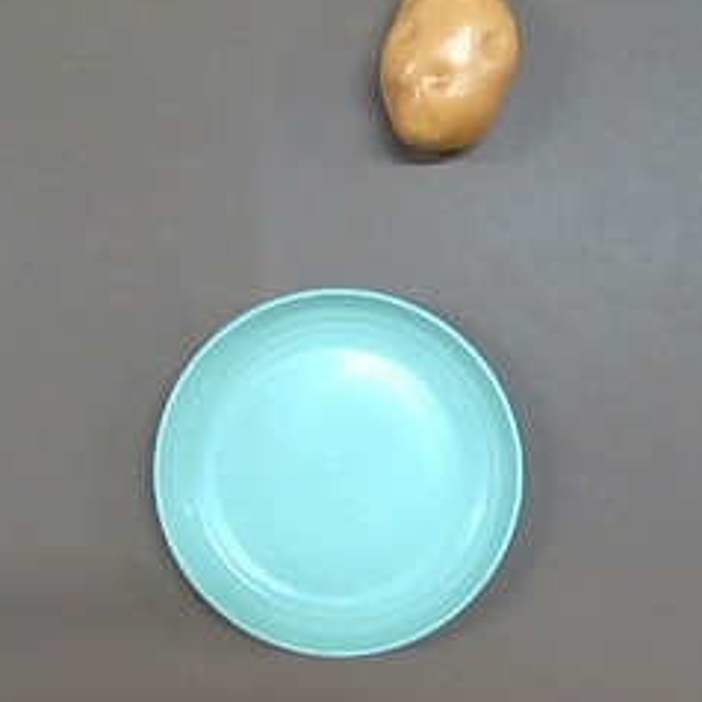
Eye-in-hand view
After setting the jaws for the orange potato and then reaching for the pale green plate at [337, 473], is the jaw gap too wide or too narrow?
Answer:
too narrow
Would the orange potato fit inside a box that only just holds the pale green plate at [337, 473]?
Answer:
yes
